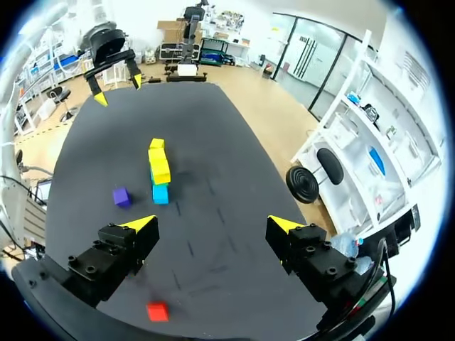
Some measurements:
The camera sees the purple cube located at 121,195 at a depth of 25 cm.
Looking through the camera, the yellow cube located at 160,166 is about 25 cm away.
